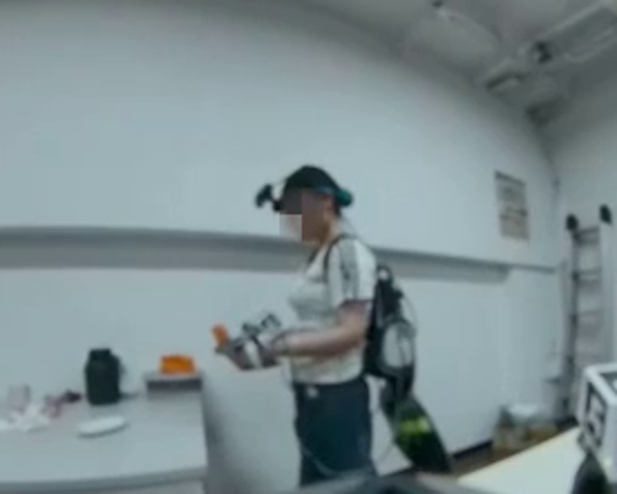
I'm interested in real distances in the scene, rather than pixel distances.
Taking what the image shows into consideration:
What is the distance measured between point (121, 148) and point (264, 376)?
132.1cm

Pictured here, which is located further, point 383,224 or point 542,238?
point 542,238

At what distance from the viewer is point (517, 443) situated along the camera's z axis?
1.596m

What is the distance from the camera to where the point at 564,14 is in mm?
1919

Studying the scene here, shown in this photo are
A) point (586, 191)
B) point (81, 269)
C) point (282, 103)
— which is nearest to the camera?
point (81, 269)

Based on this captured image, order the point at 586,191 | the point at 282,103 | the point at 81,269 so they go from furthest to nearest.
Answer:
the point at 586,191, the point at 282,103, the point at 81,269

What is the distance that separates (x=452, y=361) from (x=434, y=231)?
36.24 inches

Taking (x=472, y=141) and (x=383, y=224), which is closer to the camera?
(x=383, y=224)

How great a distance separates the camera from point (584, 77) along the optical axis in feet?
8.140

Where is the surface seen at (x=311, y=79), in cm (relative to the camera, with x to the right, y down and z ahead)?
(-0.8, -102.1, 203.1)

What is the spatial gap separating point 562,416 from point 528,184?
87.04 inches

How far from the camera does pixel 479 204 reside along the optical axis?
2.364 metres

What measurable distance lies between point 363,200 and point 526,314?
1.776 metres

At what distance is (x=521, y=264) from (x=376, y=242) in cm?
145.3

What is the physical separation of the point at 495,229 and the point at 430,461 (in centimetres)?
194.5

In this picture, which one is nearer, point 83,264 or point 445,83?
point 83,264

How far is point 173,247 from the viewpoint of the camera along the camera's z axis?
1653mm

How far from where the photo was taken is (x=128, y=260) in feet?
5.162

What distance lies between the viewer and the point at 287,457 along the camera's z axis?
5.342 ft

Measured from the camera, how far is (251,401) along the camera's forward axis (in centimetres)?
163.2

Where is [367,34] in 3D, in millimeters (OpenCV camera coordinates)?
(355, -1532, 2266)

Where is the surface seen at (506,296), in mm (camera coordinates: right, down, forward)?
(1576, 360, 2370)

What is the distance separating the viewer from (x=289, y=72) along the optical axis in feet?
6.522
